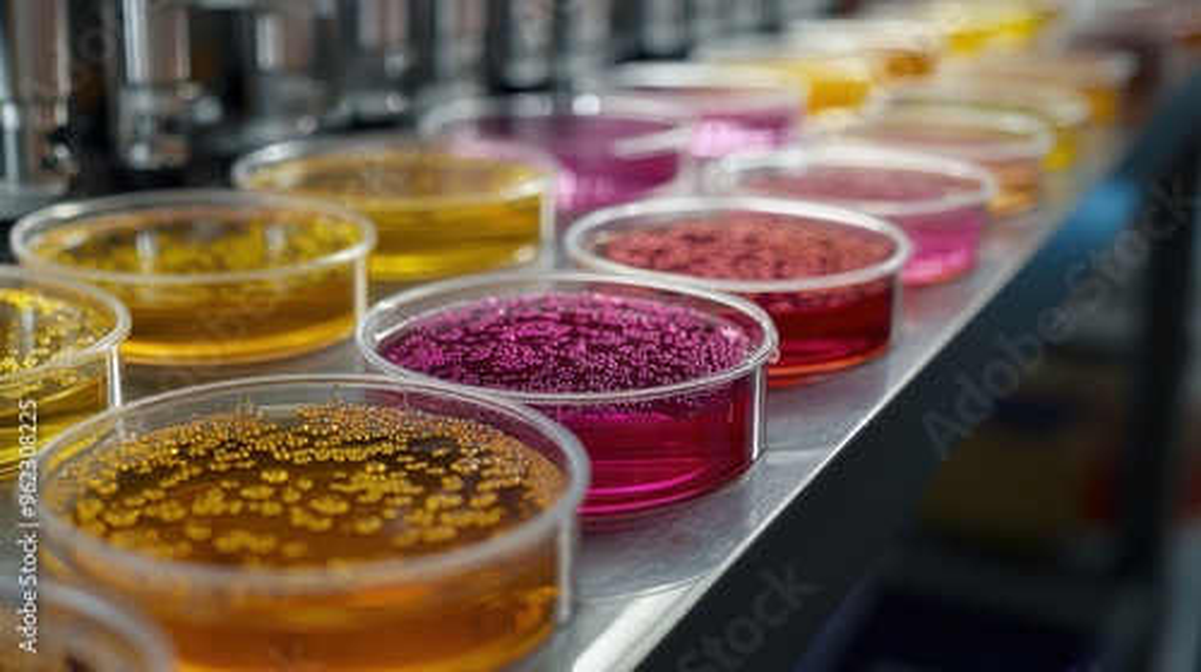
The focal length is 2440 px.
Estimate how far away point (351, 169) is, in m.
0.690
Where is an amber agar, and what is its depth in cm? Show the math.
Location: (210, 272)
Opposite edges: (13, 248), (363, 286)
Size in the image = √((363 − 13)² + (286 − 248)²) = 352 px
Real size ≈ 8.6 cm
Distance = focal length × real size / size in the image = 2440 × 8.6 / 352 = 59.6 cm
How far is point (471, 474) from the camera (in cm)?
48.6
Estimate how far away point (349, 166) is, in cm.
69.2
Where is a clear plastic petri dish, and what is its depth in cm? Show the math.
Location: (596, 373)
Opposite edges: (371, 310), (760, 416)
Size in the image = √((760 − 371)² + (416 − 310)²) = 403 px
Real size ≈ 8.9 cm
Distance = focal length × real size / size in the image = 2440 × 8.9 / 403 = 53.9 cm
